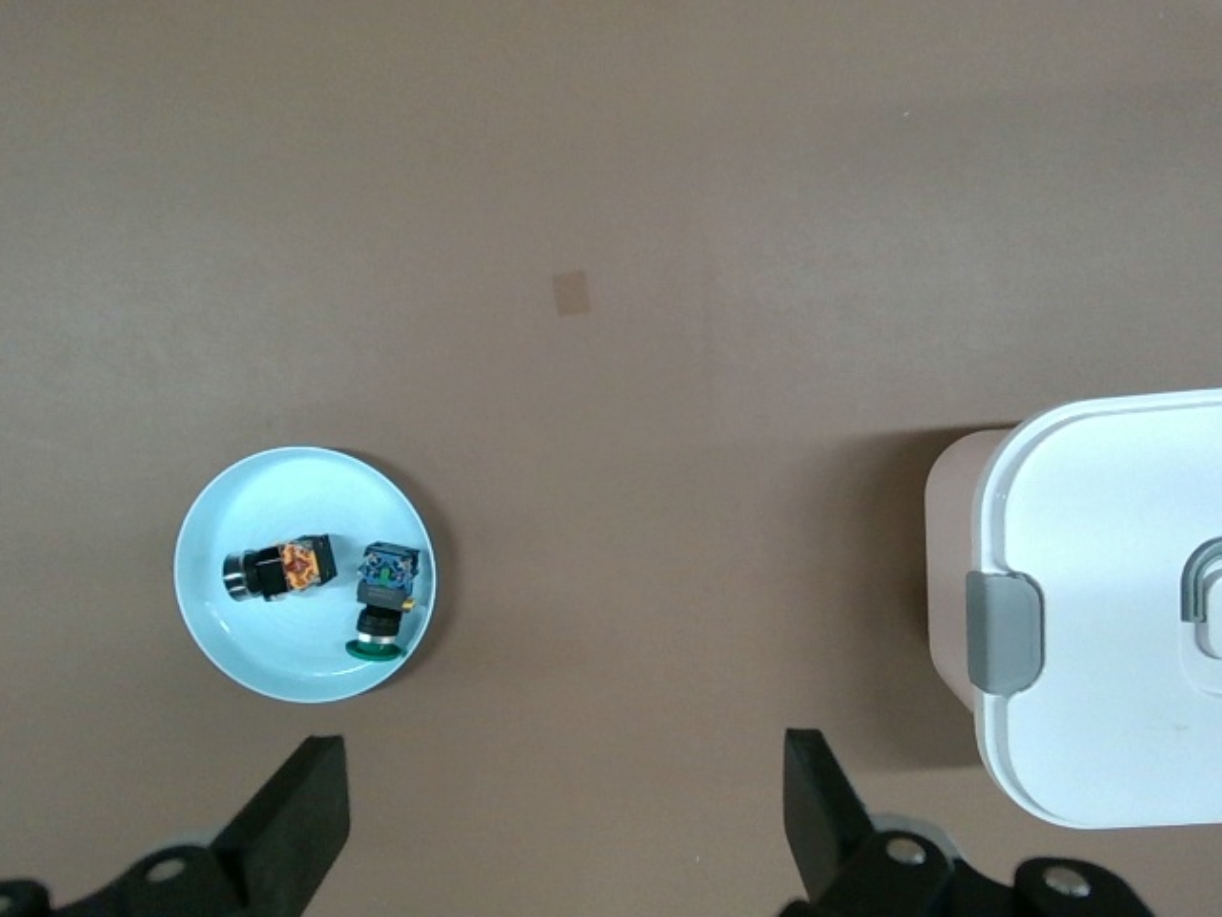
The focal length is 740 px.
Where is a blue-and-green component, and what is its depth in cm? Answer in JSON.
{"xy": [392, 564], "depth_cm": 50.9}
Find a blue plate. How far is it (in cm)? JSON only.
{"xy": [277, 648], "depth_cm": 54.3}
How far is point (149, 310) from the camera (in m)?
0.52
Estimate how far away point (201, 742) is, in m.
0.55
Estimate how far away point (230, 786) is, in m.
0.55
